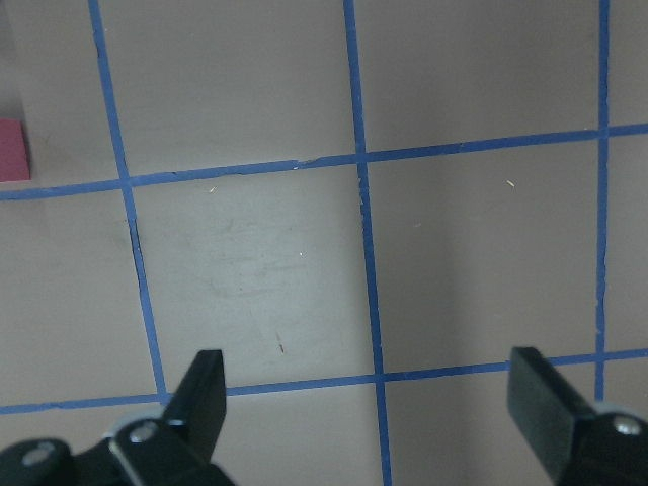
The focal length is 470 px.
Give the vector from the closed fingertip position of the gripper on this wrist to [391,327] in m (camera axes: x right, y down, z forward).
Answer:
(0.052, 0.054, 0.351)

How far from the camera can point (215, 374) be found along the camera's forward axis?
5.22 inches

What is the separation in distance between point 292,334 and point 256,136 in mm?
212

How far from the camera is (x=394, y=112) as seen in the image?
1.528 feet

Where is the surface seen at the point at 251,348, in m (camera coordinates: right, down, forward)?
(-0.088, 0.117, 0.515)

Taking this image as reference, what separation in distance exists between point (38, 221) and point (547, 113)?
52.6 centimetres

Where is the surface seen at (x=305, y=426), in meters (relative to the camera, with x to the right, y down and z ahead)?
(-0.031, 0.209, 0.533)

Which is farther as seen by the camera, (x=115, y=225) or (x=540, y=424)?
(x=115, y=225)

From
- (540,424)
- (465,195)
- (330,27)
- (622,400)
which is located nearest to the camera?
(540,424)

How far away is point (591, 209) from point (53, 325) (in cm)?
58.1

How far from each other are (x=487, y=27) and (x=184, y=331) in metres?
0.434

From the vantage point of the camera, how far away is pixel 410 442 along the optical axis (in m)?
0.537

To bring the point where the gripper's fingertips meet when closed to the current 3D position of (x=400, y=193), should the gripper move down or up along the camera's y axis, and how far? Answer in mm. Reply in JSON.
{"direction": "up", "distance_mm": 87}

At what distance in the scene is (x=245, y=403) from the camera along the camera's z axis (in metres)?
0.528

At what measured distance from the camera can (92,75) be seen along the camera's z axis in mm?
460

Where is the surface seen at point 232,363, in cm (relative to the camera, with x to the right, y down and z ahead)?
(-11.0, 13.4, 51.9)

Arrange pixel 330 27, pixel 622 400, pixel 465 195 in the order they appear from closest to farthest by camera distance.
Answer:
pixel 330 27 < pixel 465 195 < pixel 622 400

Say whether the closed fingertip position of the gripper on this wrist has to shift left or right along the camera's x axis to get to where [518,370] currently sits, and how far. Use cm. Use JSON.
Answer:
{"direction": "right", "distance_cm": 4.2}

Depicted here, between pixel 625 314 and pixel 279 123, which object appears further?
pixel 625 314

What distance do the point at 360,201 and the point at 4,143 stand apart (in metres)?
0.347

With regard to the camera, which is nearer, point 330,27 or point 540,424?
point 540,424

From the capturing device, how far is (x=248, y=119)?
1.535ft

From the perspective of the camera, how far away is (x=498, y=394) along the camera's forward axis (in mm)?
525

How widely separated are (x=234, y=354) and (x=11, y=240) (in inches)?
10.28

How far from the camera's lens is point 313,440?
1.761 ft

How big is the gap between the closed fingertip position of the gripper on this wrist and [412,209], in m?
0.341

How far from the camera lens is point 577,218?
486mm
